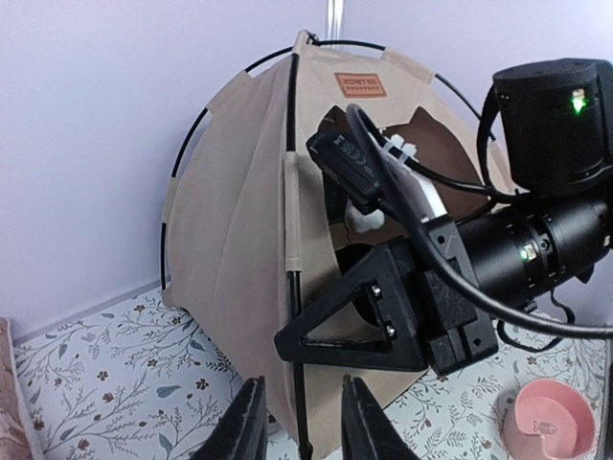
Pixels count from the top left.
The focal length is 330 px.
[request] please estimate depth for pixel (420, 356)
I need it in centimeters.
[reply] ~13.8 centimeters
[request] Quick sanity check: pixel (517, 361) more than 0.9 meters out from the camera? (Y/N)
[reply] N
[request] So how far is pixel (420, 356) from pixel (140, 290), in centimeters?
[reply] ~52.0 centimeters
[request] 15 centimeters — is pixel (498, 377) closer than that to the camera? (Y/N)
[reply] N
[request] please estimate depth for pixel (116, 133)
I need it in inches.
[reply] ~17.0 inches
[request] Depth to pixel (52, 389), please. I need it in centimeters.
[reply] ~30.9 centimeters
